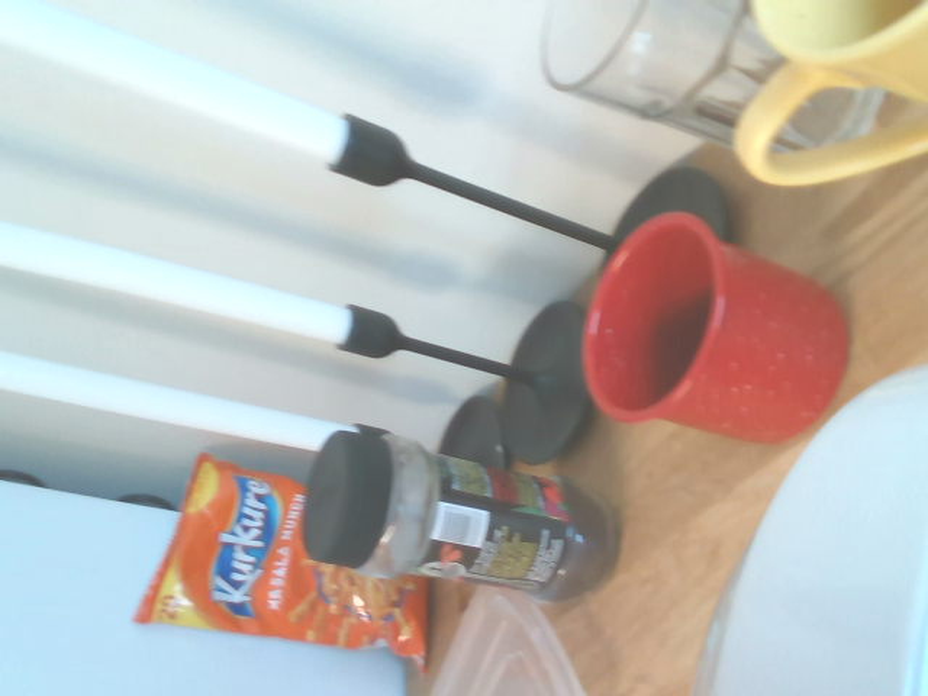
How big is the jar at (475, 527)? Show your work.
True size ~ 15.8 cm
Endpoints: (308, 486), (615, 563)
Apparent size = sqrt((615 - 308)**2 + (563 - 486)**2) = 317 px
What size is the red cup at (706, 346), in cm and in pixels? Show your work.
True size ~ 10.4 cm
Endpoints: (598, 286), (824, 411)
Apparent size = sqrt((824 - 598)**2 + (411 - 286)**2) = 258 px
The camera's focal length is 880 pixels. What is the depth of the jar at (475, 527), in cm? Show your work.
Depth = focal length * true size / apparent size = 880 * 15.8 / 317 = 43.9 cm
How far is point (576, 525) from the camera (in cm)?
43.9
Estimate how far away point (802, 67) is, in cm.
26.5
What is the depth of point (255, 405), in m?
0.639
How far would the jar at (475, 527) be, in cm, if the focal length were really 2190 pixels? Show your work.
Depth = focal length * true size / apparent size = 2190 * 15.8 / 317 = 109.2 cm
